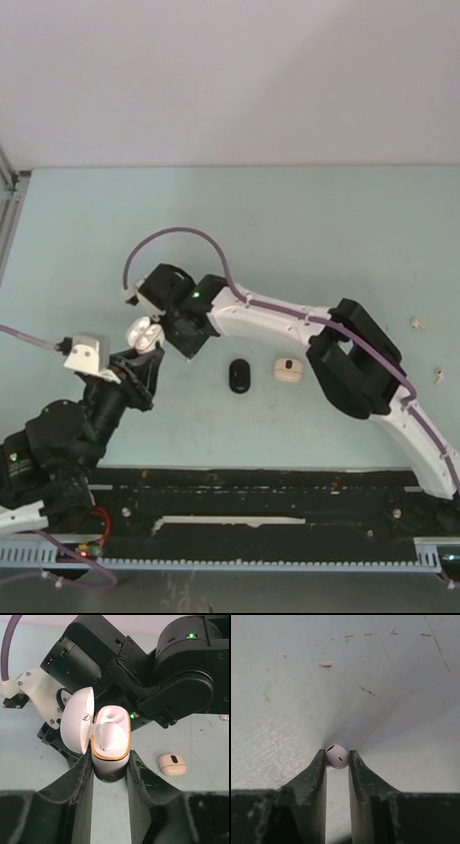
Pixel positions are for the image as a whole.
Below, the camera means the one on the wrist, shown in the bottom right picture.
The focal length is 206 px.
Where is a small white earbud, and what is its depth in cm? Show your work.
Pixel: (337, 756)
Opposite edges: (334, 744), (341, 768)
Size in pixels = √((341 − 334)² + (768 − 744)²) = 25 px
Real size ≈ 1.8 cm
Distance = focal length × real size / size in pixels = 206 × 1.8 / 25 = 14.8 cm
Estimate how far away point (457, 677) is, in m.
0.133
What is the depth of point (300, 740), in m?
0.146
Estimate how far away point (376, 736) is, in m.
0.148
